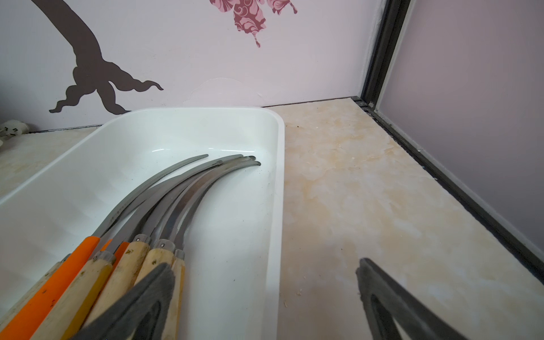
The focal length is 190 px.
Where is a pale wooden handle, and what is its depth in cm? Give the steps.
Location: (61, 325)
Endpoints: (64, 292), (89, 310)
Apparent span = √((89 − 64)² + (310 − 292)²) = 31 px
Physical span ≈ 2.3 cm
Distance = focal length × physical span / apparent span = 190 × 2.3 / 31 = 14.1 cm
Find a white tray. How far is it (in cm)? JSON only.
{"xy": [55, 209], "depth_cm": 20.4}
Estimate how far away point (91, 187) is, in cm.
23.8
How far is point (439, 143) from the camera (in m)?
0.31
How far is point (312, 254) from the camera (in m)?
0.19
